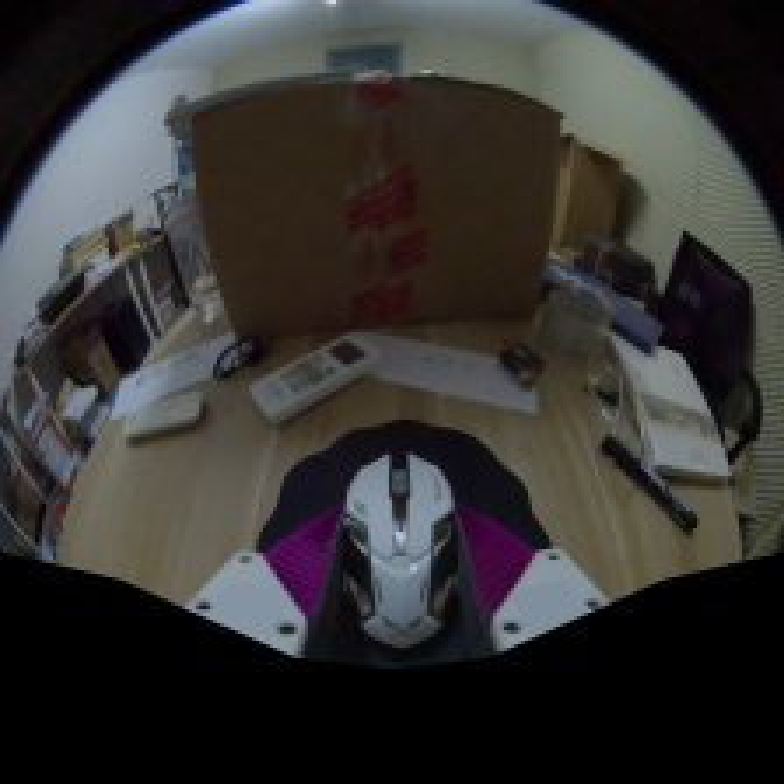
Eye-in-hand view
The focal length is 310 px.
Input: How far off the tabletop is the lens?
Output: 20.4 cm.
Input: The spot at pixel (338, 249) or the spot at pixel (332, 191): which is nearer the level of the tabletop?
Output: The spot at pixel (338, 249).
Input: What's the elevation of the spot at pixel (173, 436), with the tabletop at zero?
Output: 0.0 cm.
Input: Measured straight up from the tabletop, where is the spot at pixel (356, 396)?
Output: 0.0 cm.
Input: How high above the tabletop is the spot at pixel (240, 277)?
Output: 9.3 cm.
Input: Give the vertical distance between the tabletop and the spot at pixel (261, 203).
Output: 17.4 cm.
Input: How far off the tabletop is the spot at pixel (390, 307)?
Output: 2.9 cm.
